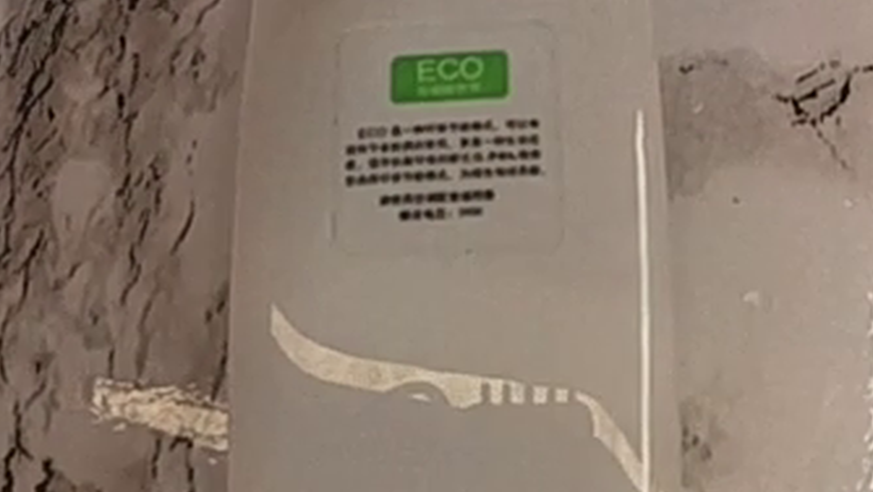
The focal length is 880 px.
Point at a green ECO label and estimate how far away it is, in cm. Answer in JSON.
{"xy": [471, 74], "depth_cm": 11.1}
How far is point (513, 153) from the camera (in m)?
0.109
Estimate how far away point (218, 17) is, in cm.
13.2
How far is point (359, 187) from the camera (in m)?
0.107
